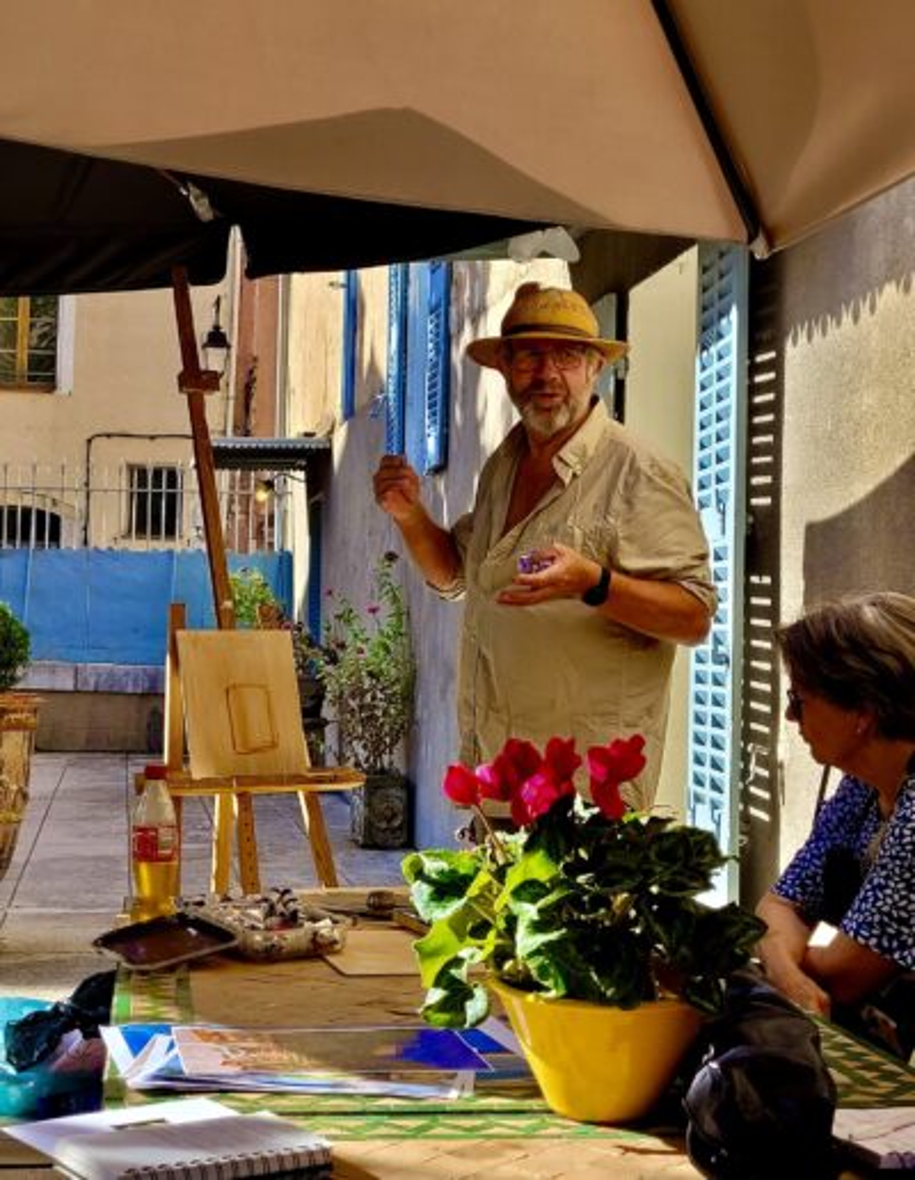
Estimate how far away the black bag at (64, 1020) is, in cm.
360.0
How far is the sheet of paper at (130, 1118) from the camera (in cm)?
198.5
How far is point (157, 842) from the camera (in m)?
3.354
